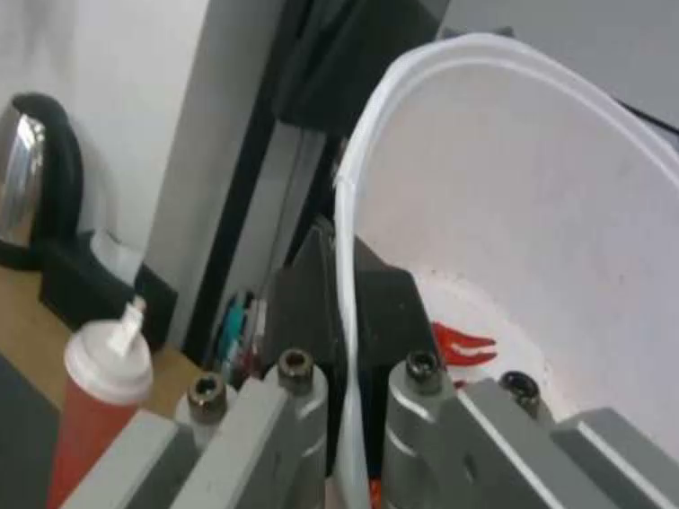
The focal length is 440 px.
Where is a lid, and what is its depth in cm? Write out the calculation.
Pixel: (107, 355)
Endpoints: (65, 363), (149, 350)
Size in pixels = sqrt((149 - 65)^2 + (363 - 350)^2) = 85 px
Physical size ≈ 8.4 cm
Depth = focal length * physical size / size in pixels = 440 * 8.4 / 85 = 43.5 cm
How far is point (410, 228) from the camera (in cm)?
19.5
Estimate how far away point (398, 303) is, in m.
0.11
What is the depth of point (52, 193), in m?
0.81
